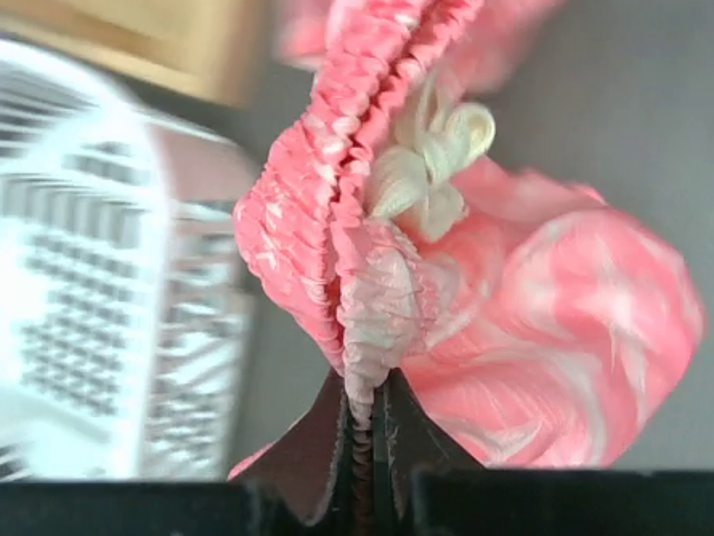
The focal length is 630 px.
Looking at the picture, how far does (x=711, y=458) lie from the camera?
0.390 metres

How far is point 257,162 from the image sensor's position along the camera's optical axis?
50.4 cm

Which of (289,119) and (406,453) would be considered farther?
(289,119)

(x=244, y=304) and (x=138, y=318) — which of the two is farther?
(x=244, y=304)

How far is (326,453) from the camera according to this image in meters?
0.089

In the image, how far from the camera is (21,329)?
618 mm

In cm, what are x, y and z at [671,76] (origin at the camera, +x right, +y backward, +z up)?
(19.5, -38.4, 11.9)

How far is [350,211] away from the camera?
130 millimetres

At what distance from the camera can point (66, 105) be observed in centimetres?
51.6

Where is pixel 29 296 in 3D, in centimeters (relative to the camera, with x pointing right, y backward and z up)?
(-31.1, -60.9, -2.7)

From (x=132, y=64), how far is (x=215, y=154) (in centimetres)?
11.2

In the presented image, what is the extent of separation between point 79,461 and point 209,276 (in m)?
0.281

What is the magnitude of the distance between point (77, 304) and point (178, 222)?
0.943 feet

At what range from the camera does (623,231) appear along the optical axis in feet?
0.917

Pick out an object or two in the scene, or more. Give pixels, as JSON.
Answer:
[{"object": "white drawstring knot", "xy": [430, 169]}]

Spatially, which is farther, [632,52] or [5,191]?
[5,191]

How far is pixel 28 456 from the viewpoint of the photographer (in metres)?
0.596

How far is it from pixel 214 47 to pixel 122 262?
0.212 meters
